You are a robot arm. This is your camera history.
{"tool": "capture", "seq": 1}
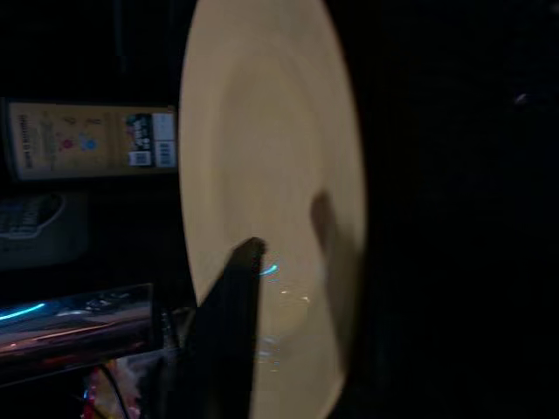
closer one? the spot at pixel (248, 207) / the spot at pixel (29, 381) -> The spot at pixel (248, 207).
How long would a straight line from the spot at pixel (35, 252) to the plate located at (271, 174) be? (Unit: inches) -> 8.4 in.
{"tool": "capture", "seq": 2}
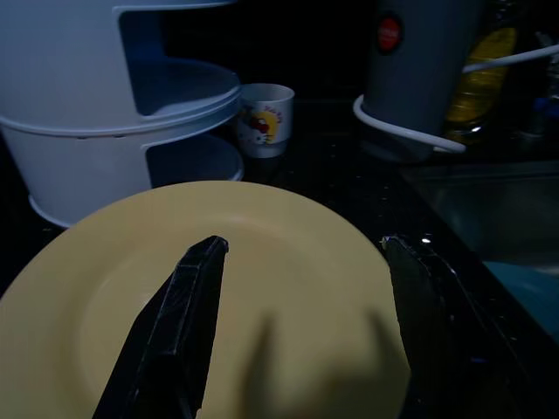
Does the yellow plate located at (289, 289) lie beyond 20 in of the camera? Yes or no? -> No.
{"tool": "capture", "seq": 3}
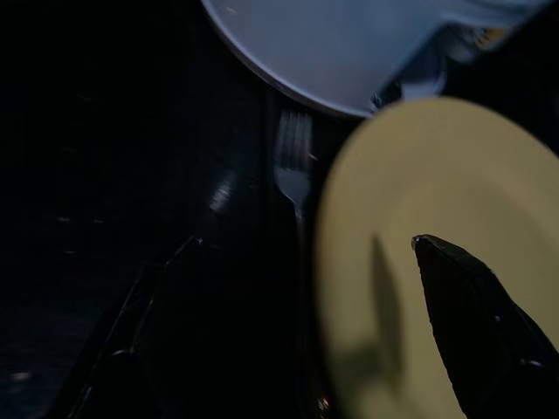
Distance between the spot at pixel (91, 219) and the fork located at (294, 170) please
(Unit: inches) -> 4.4 in.
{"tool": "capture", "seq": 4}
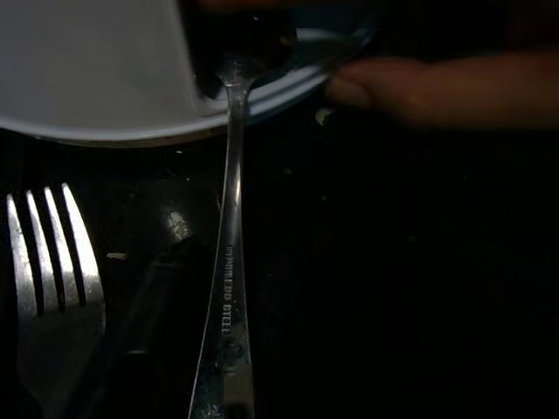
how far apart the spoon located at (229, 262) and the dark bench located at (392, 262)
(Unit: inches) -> 2.1 in.
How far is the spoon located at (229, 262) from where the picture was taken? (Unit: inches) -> 3.5 in.
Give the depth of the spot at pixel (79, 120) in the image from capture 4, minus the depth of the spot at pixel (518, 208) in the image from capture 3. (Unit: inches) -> -3.8 in.
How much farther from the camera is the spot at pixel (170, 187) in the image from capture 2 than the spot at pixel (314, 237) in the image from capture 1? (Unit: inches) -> 5.8 in.
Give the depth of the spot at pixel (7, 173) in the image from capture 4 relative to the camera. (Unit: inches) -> 4.8 in.
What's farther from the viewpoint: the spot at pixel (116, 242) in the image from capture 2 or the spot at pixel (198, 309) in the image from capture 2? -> The spot at pixel (116, 242) in the image from capture 2.
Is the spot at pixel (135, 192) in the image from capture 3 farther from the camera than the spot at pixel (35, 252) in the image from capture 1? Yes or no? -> No.
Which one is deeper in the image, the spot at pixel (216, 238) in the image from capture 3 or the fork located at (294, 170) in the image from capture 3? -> The fork located at (294, 170) in the image from capture 3.
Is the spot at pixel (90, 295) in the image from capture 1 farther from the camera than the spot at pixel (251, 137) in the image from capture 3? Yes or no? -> Yes.
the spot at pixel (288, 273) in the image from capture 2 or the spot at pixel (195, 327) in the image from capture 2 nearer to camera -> The spot at pixel (195, 327) in the image from capture 2.
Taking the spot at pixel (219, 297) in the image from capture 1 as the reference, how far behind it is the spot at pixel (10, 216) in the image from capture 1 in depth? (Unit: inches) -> 7.7 in.
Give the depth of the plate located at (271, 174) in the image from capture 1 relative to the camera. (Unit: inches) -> 6.4 in.
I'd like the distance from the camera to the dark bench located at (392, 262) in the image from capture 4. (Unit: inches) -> 4.4 in.
